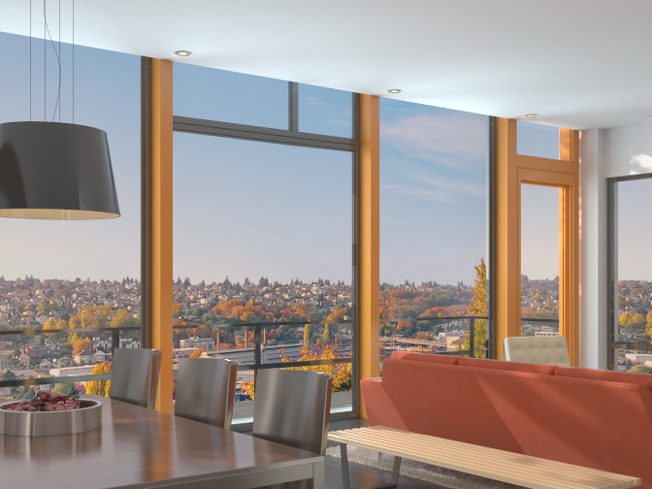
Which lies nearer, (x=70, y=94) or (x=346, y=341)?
(x=70, y=94)

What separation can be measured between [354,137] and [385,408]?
3.36 meters

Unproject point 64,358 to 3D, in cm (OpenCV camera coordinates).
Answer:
(-204, 89, 671)

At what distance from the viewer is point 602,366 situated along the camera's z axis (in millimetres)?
10076

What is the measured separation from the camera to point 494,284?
9.59 m

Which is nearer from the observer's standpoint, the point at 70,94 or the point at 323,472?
the point at 323,472

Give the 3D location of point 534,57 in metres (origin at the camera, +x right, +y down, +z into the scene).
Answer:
(1.68, -1.51, 7.02)

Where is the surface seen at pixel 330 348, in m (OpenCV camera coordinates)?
(0.04, 1.00, 8.24)

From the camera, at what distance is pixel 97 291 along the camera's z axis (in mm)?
6893

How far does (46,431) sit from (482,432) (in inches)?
110

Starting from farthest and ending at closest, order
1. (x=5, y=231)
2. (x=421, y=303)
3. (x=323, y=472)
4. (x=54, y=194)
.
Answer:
(x=421, y=303), (x=5, y=231), (x=54, y=194), (x=323, y=472)

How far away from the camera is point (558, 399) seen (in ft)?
15.5

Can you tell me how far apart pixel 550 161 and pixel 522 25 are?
13.3ft

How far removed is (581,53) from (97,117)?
389cm

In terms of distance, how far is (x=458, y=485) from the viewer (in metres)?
5.43

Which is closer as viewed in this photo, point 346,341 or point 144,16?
point 144,16

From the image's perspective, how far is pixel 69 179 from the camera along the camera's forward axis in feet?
11.1

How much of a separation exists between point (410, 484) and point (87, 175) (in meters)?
3.19

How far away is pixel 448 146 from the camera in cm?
929

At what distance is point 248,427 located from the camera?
7632mm

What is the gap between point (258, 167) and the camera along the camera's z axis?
25.7 ft

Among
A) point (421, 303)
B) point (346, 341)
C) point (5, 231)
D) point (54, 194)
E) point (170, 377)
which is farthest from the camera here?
point (421, 303)

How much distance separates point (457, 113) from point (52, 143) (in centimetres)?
657
